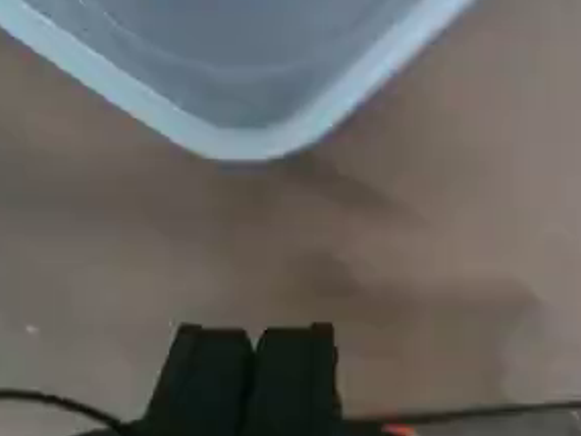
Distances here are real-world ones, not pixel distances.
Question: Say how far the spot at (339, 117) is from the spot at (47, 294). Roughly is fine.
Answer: That's roughly 11 centimetres.

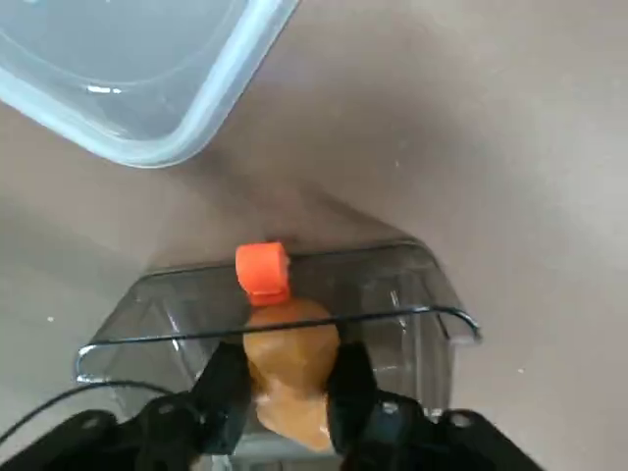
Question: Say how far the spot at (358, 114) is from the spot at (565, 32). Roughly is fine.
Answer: That's roughly 6 centimetres.

